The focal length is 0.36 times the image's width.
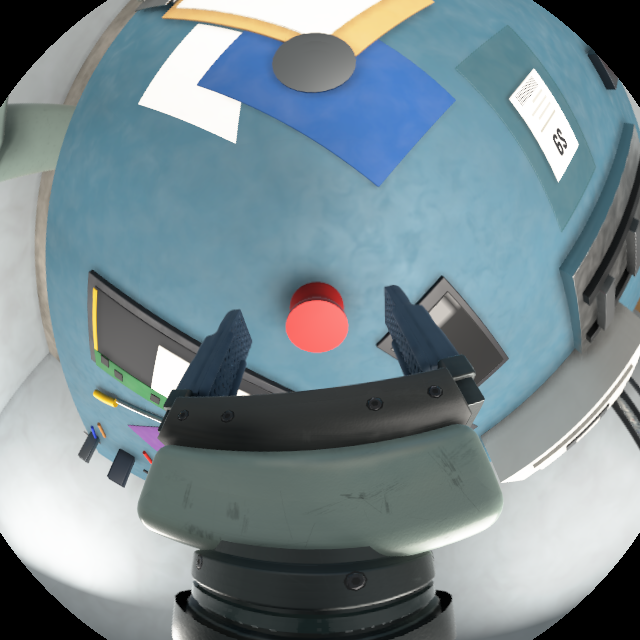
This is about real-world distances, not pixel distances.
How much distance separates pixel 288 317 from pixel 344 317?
6.1 centimetres

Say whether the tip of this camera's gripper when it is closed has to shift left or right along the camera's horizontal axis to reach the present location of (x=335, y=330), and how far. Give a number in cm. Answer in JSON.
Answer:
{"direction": "right", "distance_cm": 2.2}

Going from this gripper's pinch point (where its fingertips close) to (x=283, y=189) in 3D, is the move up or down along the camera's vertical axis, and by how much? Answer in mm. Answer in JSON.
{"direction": "up", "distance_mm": 141}

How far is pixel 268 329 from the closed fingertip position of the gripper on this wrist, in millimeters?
182

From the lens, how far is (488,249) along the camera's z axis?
257 mm

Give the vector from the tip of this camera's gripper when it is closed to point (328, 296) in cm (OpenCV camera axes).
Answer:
(1.4, -2.5, 12.0)

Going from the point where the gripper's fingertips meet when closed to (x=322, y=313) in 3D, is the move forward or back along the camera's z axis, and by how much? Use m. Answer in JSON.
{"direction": "forward", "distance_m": 0.095}

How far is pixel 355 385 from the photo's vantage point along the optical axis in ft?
0.216

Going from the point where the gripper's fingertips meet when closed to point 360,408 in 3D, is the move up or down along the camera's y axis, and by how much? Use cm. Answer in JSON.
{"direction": "down", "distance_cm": 2.7}

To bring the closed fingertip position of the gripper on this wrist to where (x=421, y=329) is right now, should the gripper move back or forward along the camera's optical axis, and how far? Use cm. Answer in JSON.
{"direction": "back", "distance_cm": 5.6}

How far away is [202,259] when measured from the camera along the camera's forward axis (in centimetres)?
26.4

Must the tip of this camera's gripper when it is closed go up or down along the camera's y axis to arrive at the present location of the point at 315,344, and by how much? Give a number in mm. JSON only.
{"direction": "down", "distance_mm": 32}

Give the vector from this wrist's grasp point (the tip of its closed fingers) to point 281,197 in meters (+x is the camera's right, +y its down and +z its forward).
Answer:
(-0.039, -0.133, 0.077)

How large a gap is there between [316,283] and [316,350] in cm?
8.1

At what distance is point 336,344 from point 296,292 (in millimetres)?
80

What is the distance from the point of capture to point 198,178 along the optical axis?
210mm

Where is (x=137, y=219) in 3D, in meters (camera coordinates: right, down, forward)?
(-0.249, -0.137, 0.226)

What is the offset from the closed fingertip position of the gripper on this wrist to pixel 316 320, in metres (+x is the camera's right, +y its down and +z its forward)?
(0.000, 0.004, 0.100)

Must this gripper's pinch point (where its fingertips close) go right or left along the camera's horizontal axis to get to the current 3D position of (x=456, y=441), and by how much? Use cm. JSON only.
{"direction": "right", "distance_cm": 3.6}

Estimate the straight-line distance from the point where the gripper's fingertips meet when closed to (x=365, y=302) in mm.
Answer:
162
